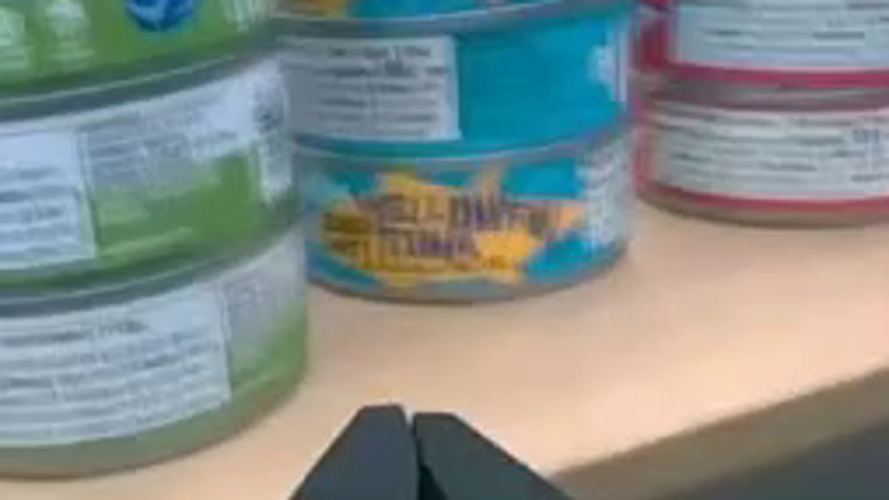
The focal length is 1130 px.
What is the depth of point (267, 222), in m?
0.204
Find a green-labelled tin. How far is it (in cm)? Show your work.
Pixel: (99, 183)
Edges: (46, 94), (70, 285)
Size in pixels = √((70 - 46)² + (285 - 94)²) = 193 px
Real size ≈ 3.1 cm
Depth = focal length · real size / size in pixels = 1130 · 3.1 / 193 = 18.2 cm
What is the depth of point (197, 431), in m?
0.201
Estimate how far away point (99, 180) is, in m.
0.182
